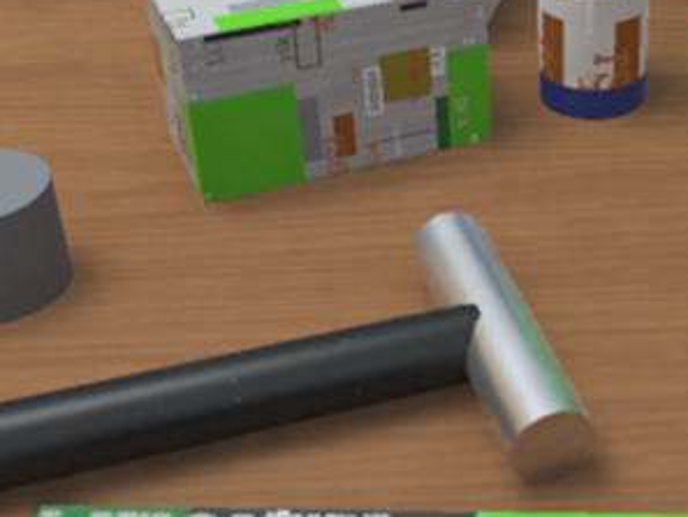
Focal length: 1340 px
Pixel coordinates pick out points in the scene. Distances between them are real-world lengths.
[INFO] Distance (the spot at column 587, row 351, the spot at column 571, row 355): 0.6 cm
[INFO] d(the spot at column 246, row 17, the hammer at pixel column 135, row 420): 17.1 cm
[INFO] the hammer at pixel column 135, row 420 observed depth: 40.1 cm
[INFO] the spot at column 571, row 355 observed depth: 43.5 cm
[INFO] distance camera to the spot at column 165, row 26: 51.2 cm
